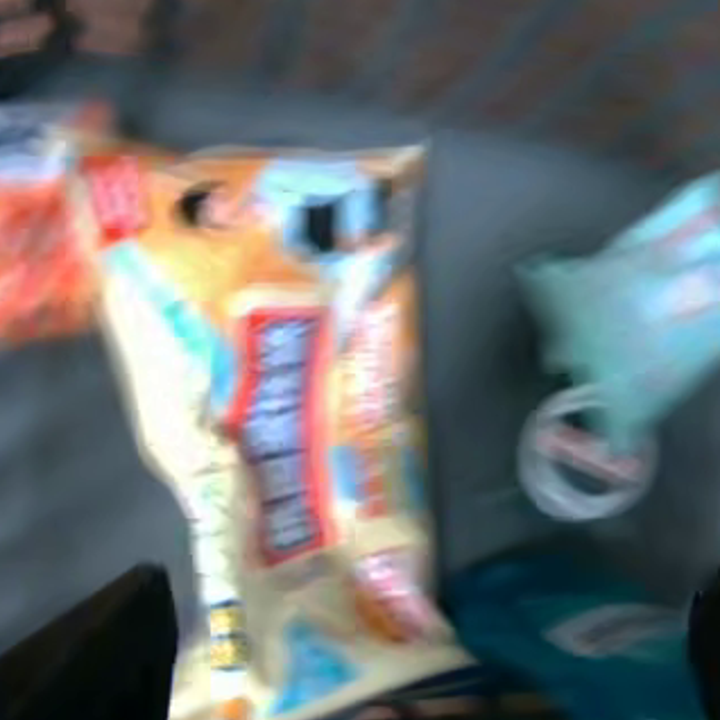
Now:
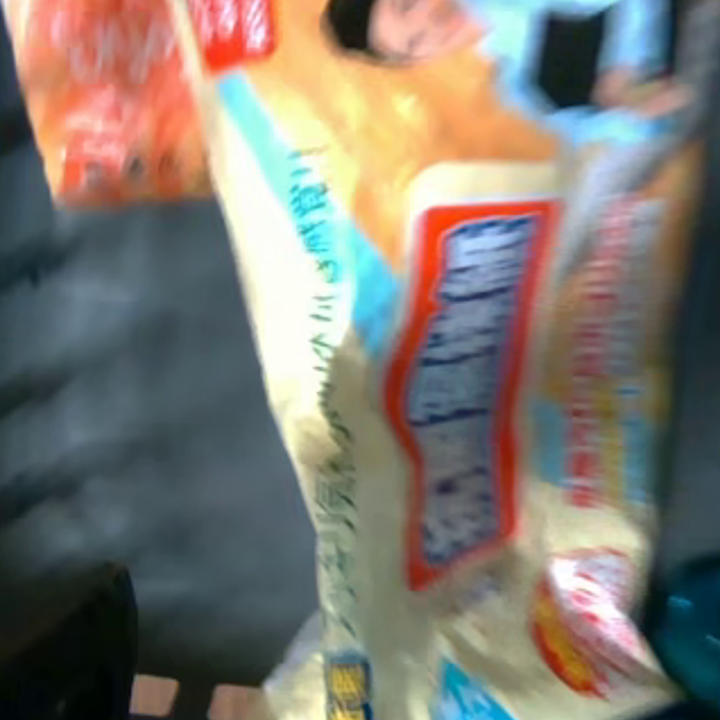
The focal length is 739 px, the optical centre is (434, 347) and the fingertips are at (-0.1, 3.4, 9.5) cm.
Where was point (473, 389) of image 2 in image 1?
[291, 433]
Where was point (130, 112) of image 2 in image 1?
[38, 276]
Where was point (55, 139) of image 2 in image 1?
out of view
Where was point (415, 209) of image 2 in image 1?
[241, 312]
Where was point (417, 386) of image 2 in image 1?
[254, 429]
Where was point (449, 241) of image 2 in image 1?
[265, 330]
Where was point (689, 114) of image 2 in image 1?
[402, 252]
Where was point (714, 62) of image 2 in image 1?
[412, 222]
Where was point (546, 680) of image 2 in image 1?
[367, 636]
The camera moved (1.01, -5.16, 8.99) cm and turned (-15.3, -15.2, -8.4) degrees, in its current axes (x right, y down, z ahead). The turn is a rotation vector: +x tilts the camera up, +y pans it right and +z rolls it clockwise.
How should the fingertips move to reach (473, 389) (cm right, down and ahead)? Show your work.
Match in image 1: (291, 433)
Lens distortion: small
Without the rotation = (291, 433) rotated by (15.3, 15.2, 8.4) degrees = (493, 227)
Disparity in y = 227 − 389 = -162 px
Pixels from centre = 227 − 347 = -120 px
Depth = (focal length × move down − pixels from centre × move ahead) ÷ disparity = (739 × (-5.16) − (-120) × 8.99) ÷ (-162) = (-3813.24 − (-1078.8)) ÷ (-162) = -2734.44 ÷ (-162) = 16.9 cm
Right of the camera = (x − centre x) × depth ÷ focal length = (473 − 434) × 16.9 ÷ 739 = 0.9 cm
Down from the camera = (y − centre y) × depth ÷ focal length = (389 − 347) × 16.9 ÷ 739 = 1.0 cm
From the fingertips = (right, down, depth) − fingertips = (0.9, 1.0, 16.9) − (-0.1, 3.4, 9.5) = (1.0, -2.4, 7.4) cm
Between the fingers? no
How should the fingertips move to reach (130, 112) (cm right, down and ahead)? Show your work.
Match in image 1: (38, 276)
Lens distortion: small
Without the rotation = (38, 276) rotated by (15.3, 15.2, 8.4) degrees = (274, 41)
Disparity in x = 274 − 130 = 144 px
Pixels from centre = 274 − 434 = -160 px
Depth = (focal length × move right − pixels from centre × move ahead) ÷ disparity = (739 × 1.01 − (-160) × 8.99) ÷ 144 = (746.39 − (-1438.4)) ÷ 144 = 2184.79 ÷ 144 = 15.2 cm
Right of the camera = (x − centre x) × depth ÷ focal length = (130 − 434) × 15.2 ÷ 739 = -6.3 cm
Down from the camera = (y − centre y) × depth ÷ focal length = (112 − 347) × 15.2 ÷ 739 = -4.8 cm
From the fingertips = (right, down, depth) − fingertips = (-6.3, -4.8, 15.2) − (-0.1, 3.4, 9.5) = (-6.2, -8.2, 5.7) cm
Between the fingers? no
